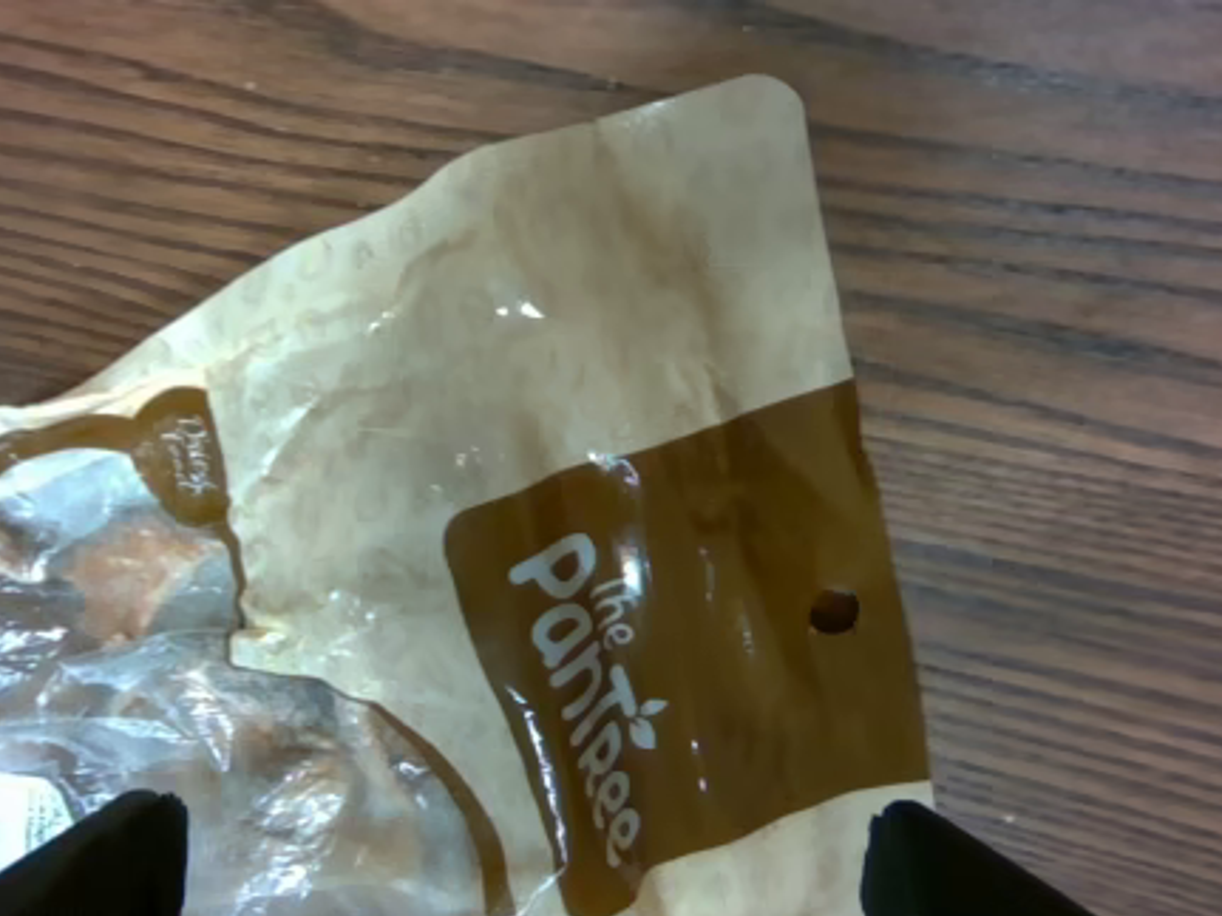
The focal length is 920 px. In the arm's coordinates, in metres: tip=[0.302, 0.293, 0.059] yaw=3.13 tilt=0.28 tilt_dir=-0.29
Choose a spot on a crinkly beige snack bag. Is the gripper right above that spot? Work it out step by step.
Crinkly beige snack bag: at (409, 579)
Spot straight below the gripper: (606, 656)
Gap right in the image ≈ -0.027 m
Gap up in the image ≈ 0.012 m
Image right, in the arm's axes = (cos(yaw), sin(yaw)) = (cos(3.13), sin(3.13)) = (-1.000, 0.012)
Image up, in the arm's axes = (-sin(yaw), cos(yaw)) = (-0.012, -1.000)
Move = gap right × image right + gap up × image up = -0.027 × (-1.000, 0.012) + 0.012 × (-0.012, -1.000) = (0.027, -0.012) m
Target = tip + move = (0.302, 0.293) + (0.027, -0.012) = (0.329, 0.281) m
Distance to move = √(0.027² + (-0.012)²) = 0.030 m
Lined up (within 0.02 m)? 0.030 ≥ 0.02, so no
